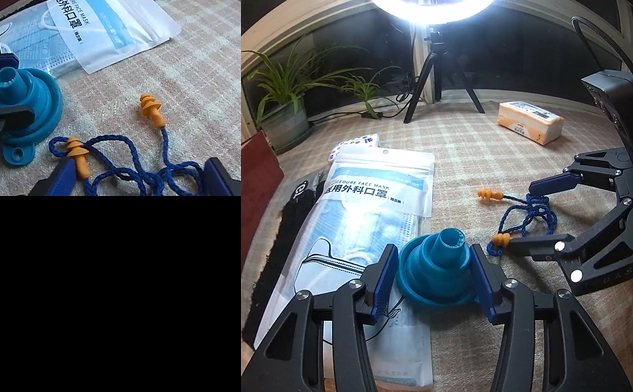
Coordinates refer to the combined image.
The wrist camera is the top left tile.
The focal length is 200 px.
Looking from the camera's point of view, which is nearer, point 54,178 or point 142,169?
point 54,178

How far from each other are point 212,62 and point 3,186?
196 millimetres

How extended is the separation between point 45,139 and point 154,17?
151mm

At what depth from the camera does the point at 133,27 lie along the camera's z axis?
185 millimetres

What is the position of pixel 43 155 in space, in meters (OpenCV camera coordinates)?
(-0.053, 0.038, 0.128)

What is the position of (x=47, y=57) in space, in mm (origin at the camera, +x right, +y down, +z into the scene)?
(-63, -35, 165)

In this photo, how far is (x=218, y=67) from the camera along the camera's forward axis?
0.539 ft

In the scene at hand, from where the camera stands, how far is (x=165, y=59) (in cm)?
17.3

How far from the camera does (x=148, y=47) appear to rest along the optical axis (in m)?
0.18

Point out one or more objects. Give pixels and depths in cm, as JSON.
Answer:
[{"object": "corded earplugs", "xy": [151, 183], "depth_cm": 10.9}]

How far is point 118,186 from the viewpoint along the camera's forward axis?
11.2 centimetres

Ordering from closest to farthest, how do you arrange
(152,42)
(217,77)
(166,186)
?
1. (166,186)
2. (217,77)
3. (152,42)

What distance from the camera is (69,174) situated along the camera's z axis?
103mm

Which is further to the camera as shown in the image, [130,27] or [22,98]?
[130,27]

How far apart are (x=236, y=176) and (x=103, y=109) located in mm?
103

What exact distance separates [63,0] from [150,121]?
0.15 metres

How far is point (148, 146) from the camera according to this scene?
0.13m

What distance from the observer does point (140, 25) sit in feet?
0.62
